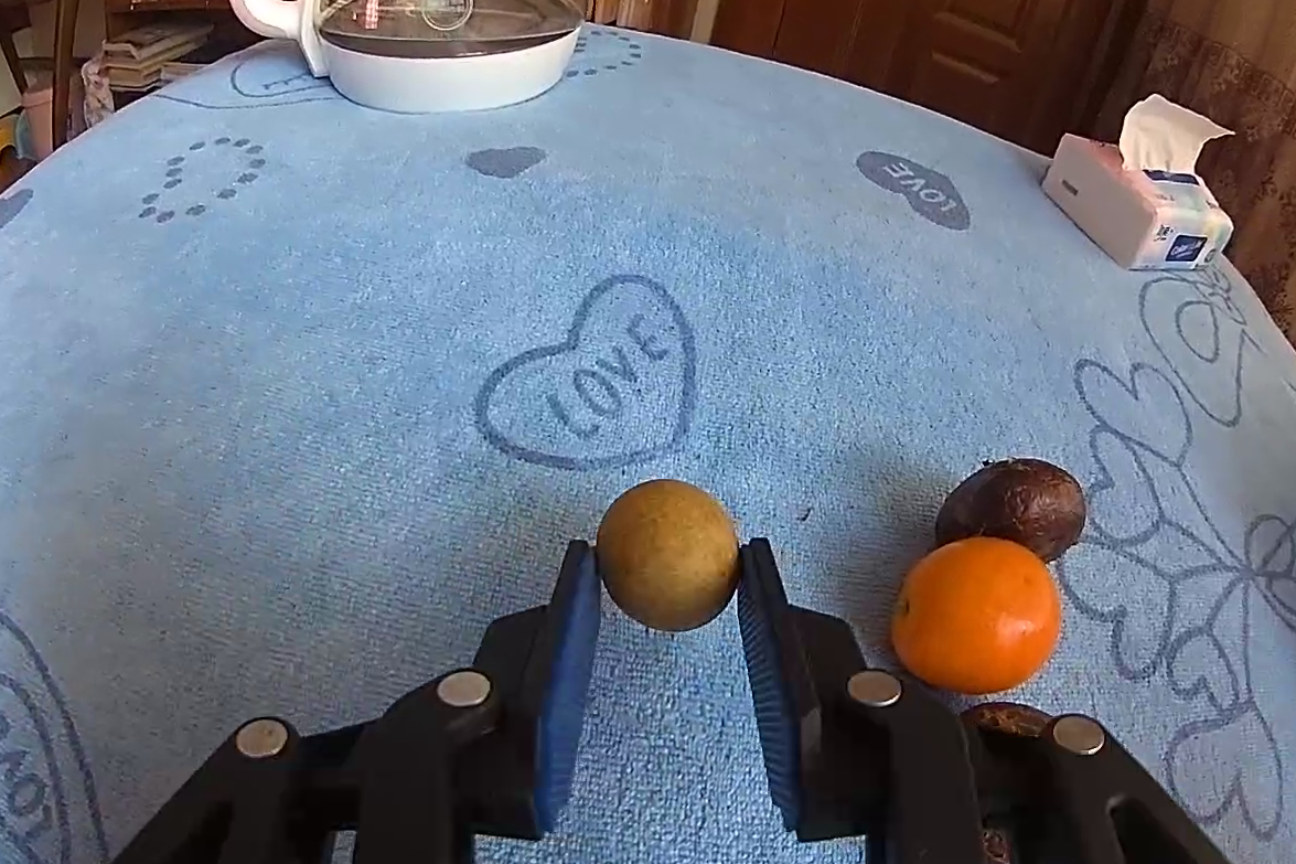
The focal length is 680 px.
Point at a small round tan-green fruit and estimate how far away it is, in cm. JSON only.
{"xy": [665, 542], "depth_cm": 11.2}
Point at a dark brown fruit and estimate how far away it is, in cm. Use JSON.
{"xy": [1027, 502], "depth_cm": 14.5}
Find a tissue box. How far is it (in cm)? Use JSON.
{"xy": [1149, 217], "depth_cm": 31.7}
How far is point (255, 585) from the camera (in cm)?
12.6
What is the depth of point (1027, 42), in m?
1.09
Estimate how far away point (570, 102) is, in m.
0.33
